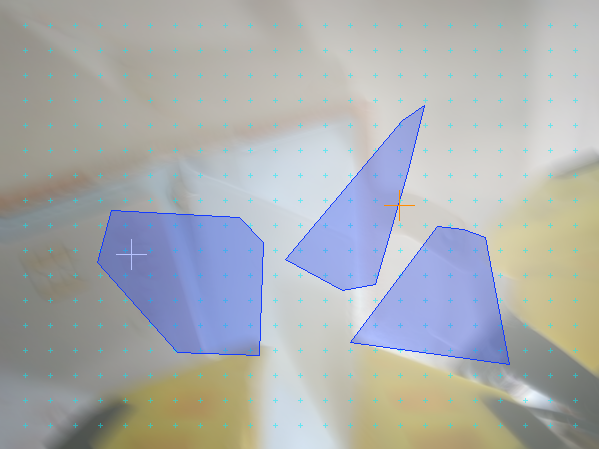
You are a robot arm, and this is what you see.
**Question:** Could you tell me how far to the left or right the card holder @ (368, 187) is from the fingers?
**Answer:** Right 2.6 centimetres.

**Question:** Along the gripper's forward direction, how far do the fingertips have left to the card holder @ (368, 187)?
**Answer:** 7.6 centimetres.

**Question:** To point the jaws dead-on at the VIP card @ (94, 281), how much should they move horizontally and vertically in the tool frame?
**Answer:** Left 5.2 centimetres, up 2.0 centimetres.

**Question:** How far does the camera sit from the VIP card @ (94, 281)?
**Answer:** 9.0 centimetres.

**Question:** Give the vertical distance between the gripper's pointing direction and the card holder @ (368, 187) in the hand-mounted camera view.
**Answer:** Up 1.9 centimetres.

